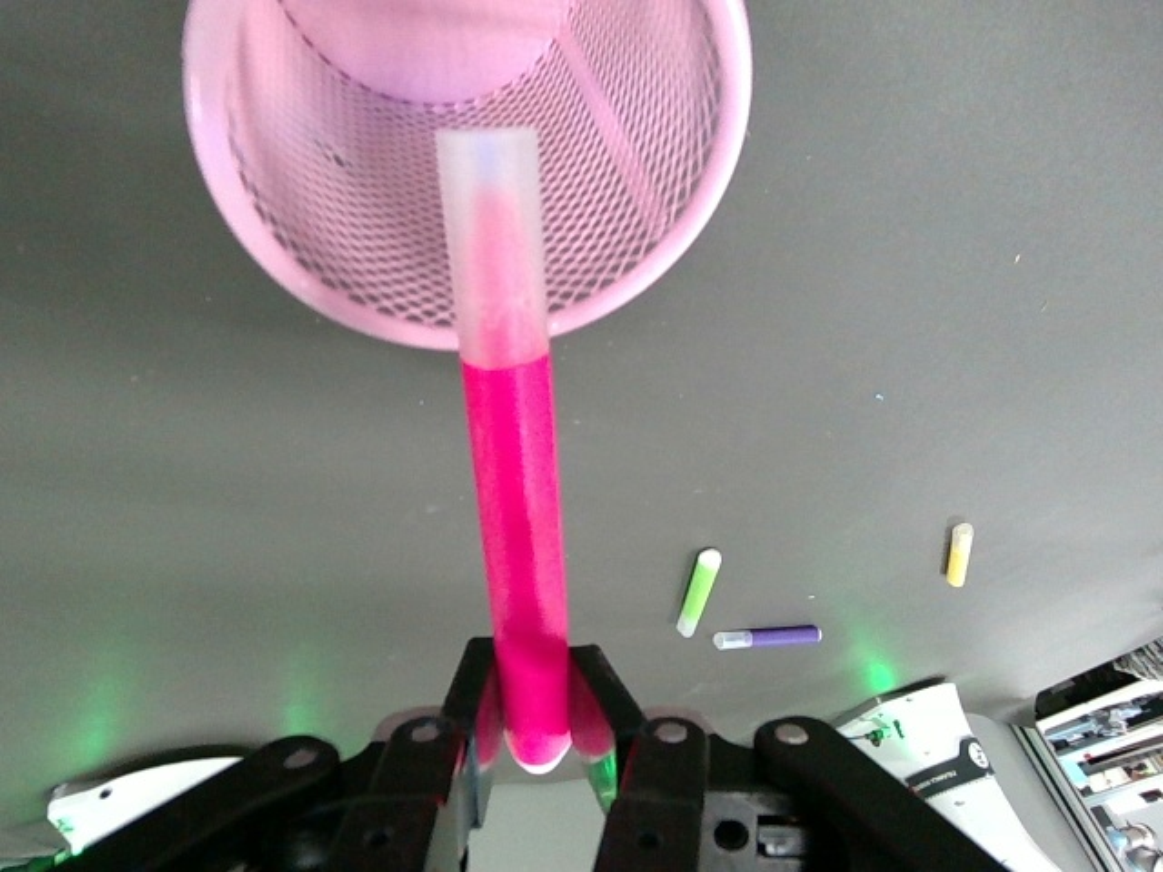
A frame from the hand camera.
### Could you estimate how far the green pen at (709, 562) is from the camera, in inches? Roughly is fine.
approximately 19 in

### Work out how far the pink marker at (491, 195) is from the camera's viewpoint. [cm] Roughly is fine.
approximately 11 cm

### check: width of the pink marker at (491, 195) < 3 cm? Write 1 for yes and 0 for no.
1

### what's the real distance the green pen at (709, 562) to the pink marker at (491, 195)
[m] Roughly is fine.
approximately 0.41 m

